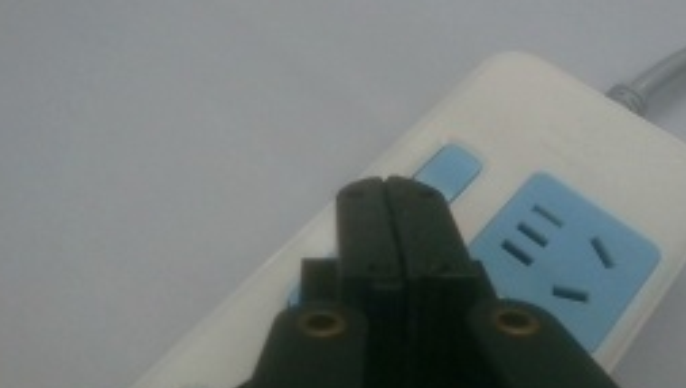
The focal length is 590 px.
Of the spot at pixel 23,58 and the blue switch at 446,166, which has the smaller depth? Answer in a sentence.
The blue switch at 446,166 sits closer.
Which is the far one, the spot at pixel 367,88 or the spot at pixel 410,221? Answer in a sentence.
That's the spot at pixel 367,88.
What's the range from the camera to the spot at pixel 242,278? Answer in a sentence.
Its depth is about 16.2 cm.
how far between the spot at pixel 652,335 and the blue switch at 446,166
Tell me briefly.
Just about 7.1 cm.
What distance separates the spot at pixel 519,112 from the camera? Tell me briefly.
Looks like 15.8 cm.
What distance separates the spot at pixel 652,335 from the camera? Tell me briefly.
Maybe 15.6 cm.
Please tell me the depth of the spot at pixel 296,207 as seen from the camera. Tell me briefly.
17.4 cm, roughly.
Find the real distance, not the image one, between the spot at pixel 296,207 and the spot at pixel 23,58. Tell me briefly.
Close to 11.5 cm.
